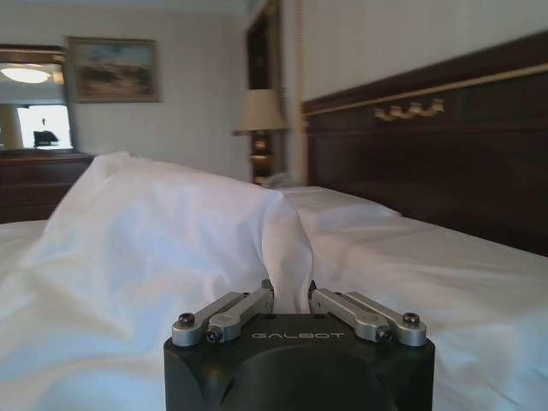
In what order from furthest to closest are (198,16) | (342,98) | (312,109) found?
(198,16), (312,109), (342,98)

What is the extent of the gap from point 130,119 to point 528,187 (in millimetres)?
3467

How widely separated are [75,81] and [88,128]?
45.6cm

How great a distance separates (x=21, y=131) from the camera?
10.381 feet

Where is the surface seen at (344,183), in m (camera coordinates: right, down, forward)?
(0.392, -0.124, 1.812)

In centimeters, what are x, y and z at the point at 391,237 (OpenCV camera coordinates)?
(34.1, 8.8, 95.2)

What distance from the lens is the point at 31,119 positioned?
10.407ft

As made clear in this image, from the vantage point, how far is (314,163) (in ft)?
7.047

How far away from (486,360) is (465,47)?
3.174 ft

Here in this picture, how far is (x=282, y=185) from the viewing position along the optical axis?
2.306 meters

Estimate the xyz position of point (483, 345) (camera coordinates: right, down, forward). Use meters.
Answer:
(0.339, 0.224, 0.533)

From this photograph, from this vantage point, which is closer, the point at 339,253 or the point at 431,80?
the point at 339,253

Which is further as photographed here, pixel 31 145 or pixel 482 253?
pixel 31 145

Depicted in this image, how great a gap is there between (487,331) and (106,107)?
3.697 m

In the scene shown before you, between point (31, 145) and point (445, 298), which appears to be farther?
point (31, 145)

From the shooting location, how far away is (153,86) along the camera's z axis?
11.380ft

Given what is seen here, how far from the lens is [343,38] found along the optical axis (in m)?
1.752

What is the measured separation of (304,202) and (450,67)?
77.6 cm

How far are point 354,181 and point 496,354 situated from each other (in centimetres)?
125.2

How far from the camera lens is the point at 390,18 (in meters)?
1.392

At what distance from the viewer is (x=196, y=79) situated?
11.778ft

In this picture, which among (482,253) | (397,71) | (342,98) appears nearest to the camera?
(482,253)

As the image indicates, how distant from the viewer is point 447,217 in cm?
116.2
